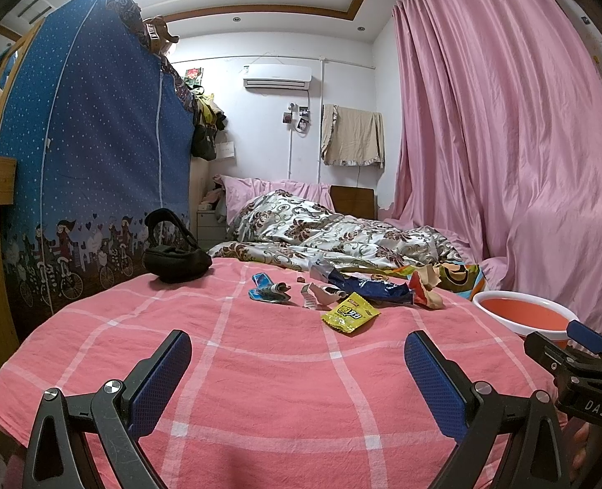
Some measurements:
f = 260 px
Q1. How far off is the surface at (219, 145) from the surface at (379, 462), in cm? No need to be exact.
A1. 304 cm.

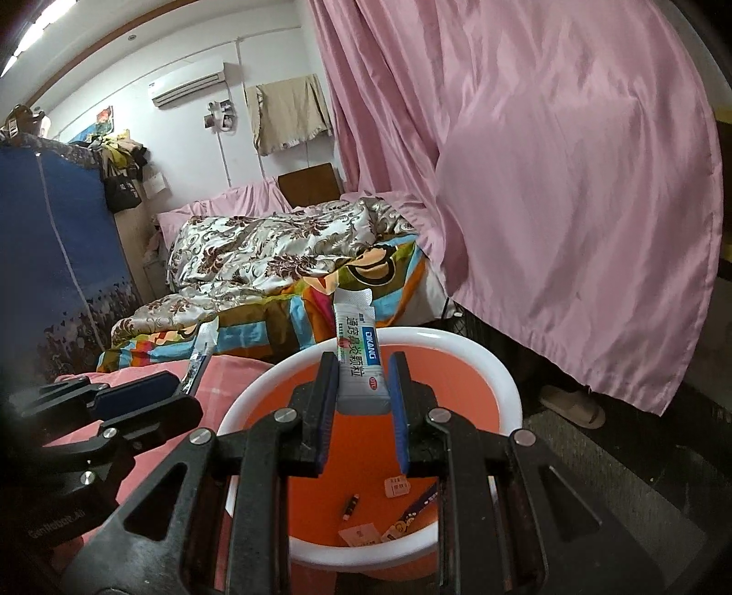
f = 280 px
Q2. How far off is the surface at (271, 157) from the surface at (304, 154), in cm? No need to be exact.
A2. 31 cm.

